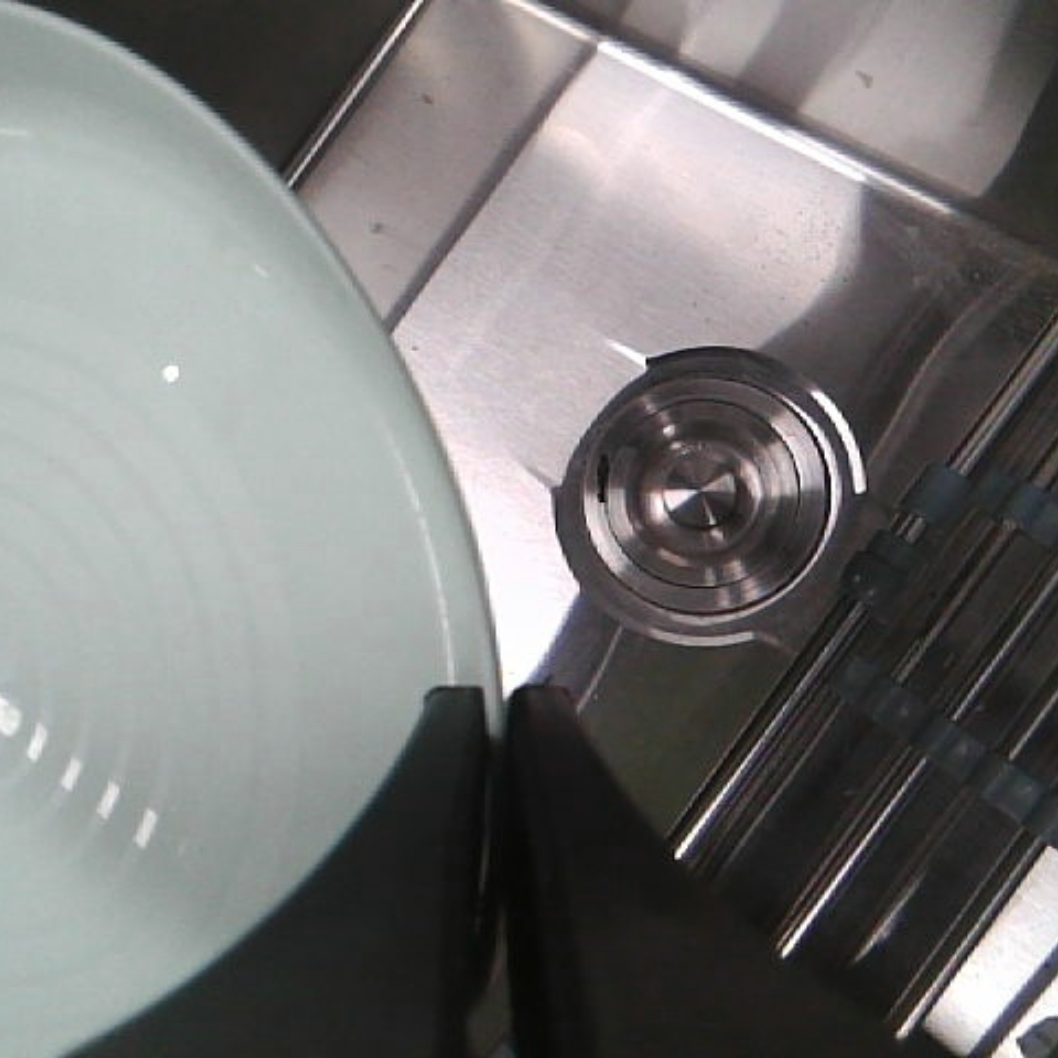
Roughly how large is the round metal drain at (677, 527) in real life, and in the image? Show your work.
True size ≈ 13.7 cm
Opposite edges: (613, 614), (794, 372)
Size in pixels = √((794 − 613)² + (614 − 372)²) = 302 px
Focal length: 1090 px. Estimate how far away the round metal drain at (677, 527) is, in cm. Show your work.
Depth = focal length × true size / size in pixels = 1090 × 13.7 / 302 = 49.4 cm
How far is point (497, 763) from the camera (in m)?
0.102
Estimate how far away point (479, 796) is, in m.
0.093
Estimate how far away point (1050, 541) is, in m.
0.329
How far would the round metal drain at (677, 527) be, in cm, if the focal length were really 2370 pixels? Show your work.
Depth = focal length × true size / size in pixels = 2370 × 13.7 / 302 = 107.5 cm
